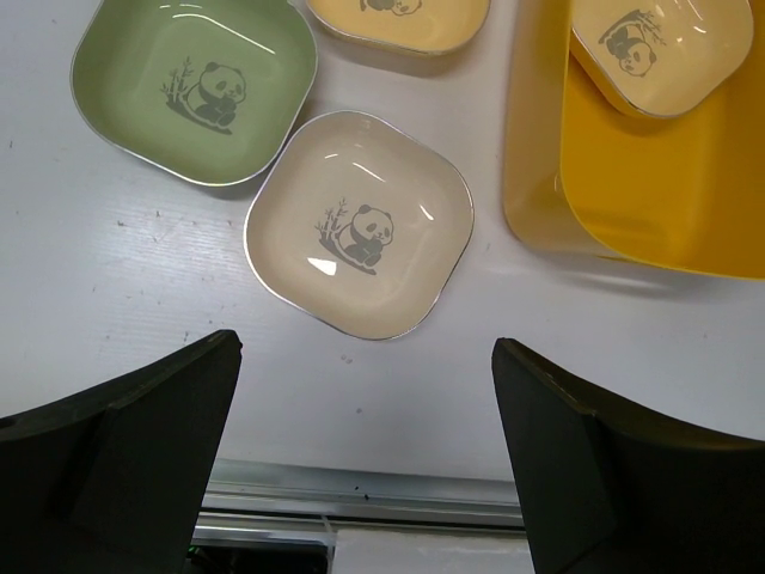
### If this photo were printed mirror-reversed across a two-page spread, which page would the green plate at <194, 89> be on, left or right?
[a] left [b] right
b

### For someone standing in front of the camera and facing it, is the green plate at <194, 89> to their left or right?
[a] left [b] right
b

